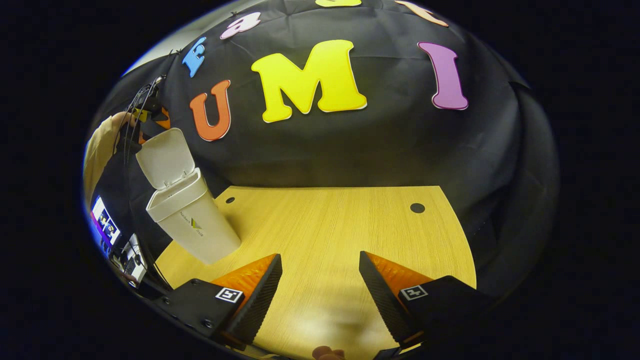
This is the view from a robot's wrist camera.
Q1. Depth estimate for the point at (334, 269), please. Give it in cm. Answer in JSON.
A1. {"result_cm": 35.8}

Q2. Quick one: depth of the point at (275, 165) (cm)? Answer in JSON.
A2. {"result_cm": 65.0}

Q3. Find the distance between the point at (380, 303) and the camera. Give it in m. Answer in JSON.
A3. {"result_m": 0.078}

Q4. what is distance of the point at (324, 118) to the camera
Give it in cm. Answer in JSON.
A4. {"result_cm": 47.0}

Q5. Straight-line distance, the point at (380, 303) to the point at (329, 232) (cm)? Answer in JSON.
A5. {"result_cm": 41.0}

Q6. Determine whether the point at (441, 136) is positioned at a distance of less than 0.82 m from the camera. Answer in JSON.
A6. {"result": true}

